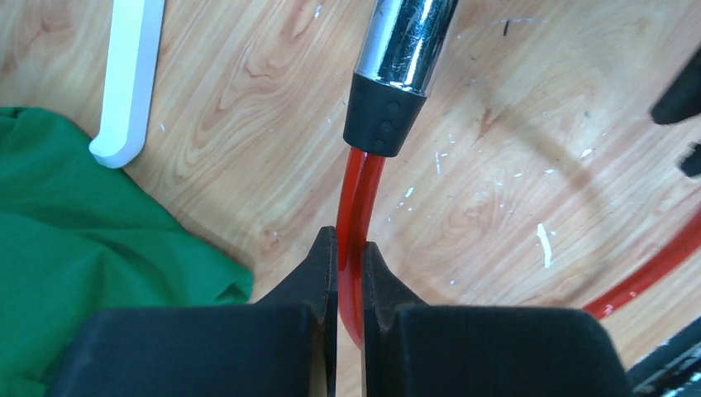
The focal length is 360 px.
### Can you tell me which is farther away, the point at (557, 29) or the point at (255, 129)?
The point at (255, 129).

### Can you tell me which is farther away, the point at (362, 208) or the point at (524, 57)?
The point at (524, 57).

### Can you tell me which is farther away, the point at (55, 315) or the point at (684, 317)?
The point at (684, 317).

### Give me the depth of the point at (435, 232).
27.6 centimetres.

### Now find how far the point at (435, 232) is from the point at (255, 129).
16.7 centimetres.

